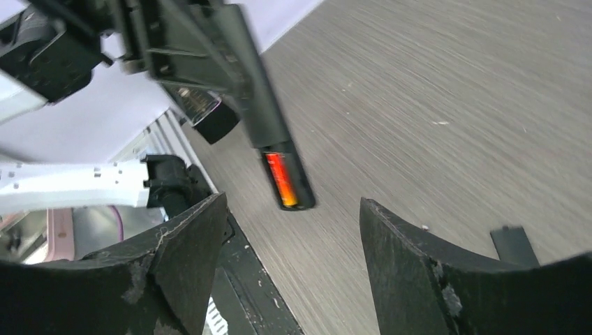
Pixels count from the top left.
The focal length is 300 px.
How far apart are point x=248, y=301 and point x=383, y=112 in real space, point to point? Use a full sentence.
The vector from point x=248, y=301 to point x=383, y=112 has a length of 39.3 cm.
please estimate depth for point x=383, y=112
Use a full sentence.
Point x=383, y=112 has a depth from the camera of 53.5 cm.
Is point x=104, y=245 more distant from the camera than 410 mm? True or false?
true
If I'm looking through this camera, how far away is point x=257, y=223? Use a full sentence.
Point x=257, y=223 is at a depth of 53.8 cm.
